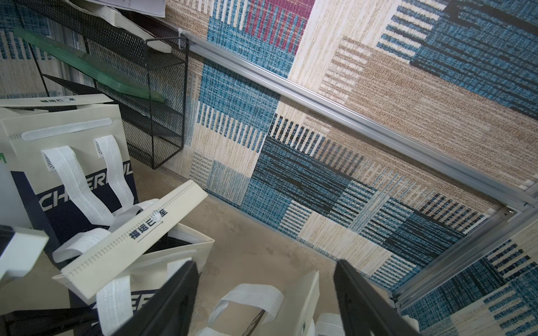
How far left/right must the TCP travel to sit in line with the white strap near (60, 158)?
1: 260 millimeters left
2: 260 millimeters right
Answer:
1
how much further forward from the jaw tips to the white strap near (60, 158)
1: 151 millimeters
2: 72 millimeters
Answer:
1
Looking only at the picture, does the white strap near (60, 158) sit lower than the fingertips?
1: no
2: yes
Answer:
1
